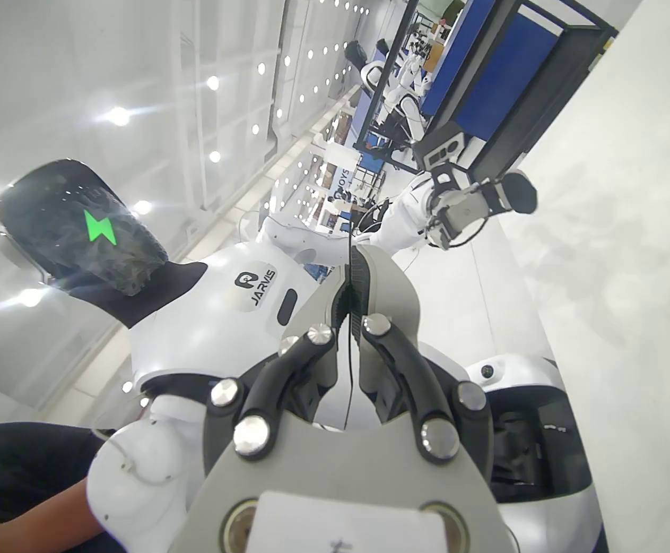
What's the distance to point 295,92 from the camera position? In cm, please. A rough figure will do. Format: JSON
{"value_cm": 501}

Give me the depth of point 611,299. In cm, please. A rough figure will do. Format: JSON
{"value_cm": 31}

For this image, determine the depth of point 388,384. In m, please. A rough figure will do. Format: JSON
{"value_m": 0.08}

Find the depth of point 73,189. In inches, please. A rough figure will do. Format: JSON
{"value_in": 13}

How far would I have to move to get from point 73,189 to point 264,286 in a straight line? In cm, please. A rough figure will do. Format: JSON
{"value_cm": 31}

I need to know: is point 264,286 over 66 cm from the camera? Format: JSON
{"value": false}

